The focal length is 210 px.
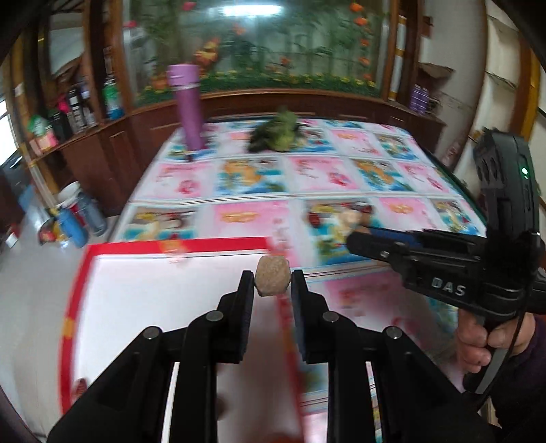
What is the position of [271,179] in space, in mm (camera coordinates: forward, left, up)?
(382, -1, 84)

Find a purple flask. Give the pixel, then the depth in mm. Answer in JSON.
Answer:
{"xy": [188, 109], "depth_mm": 397}

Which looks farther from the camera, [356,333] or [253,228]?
[253,228]

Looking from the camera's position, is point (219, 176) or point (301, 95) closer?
point (219, 176)

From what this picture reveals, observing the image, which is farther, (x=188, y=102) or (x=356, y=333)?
(x=188, y=102)

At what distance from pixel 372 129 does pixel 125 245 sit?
69.7cm

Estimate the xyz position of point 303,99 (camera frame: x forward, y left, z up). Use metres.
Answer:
(1.121, -0.204, 0.772)

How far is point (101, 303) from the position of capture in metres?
0.19

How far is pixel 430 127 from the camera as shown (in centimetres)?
113.8

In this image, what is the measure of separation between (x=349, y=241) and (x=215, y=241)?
15.3cm

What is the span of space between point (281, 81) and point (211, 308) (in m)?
1.32

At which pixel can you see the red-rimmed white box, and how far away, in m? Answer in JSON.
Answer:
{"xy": [154, 293], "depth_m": 0.211}

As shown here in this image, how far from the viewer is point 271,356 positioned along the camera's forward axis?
0.579 feet

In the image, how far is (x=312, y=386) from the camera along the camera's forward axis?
0.511 ft

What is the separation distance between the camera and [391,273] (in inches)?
9.66

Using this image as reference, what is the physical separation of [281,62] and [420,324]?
4.612ft

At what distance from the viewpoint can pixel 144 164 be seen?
127.4cm

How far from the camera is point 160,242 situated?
0.762 ft

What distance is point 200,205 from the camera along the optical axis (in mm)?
330

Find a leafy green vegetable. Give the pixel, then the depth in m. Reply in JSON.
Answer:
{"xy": [278, 135], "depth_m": 0.418}
